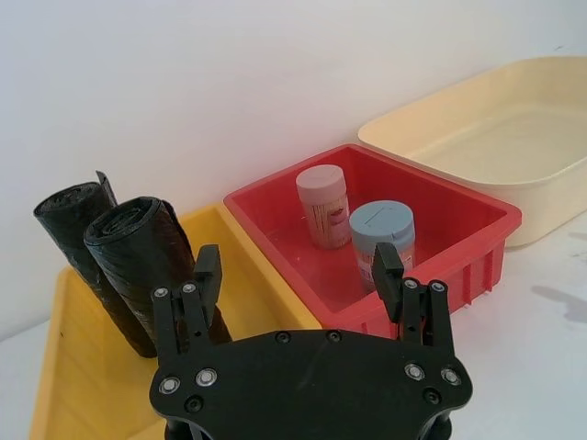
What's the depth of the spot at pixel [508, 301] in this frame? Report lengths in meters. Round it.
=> 0.31 meters, roughly.
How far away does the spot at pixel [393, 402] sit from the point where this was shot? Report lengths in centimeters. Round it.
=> Roughly 10 centimeters.
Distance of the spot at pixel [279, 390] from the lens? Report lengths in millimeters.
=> About 108 millimeters from the camera.
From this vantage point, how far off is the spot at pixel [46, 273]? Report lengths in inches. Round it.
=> The spot at pixel [46, 273] sits about 15 inches away.
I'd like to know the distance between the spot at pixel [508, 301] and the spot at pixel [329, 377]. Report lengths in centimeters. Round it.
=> Best guess: 26 centimeters.
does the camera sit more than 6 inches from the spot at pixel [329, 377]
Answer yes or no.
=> No.
